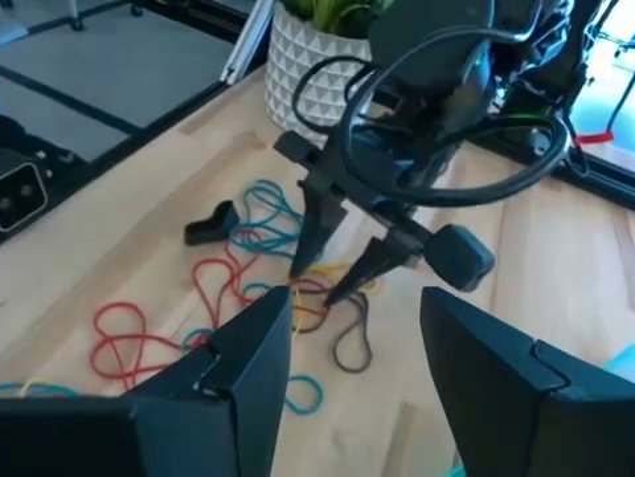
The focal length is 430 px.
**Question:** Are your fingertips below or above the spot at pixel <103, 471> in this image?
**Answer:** above

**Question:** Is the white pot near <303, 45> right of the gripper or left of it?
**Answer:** left

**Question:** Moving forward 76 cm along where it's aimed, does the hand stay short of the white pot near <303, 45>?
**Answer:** nope

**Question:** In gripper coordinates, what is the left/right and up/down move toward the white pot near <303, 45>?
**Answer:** 3.4 cm to the left; 8.2 cm up

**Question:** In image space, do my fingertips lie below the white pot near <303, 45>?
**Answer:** yep

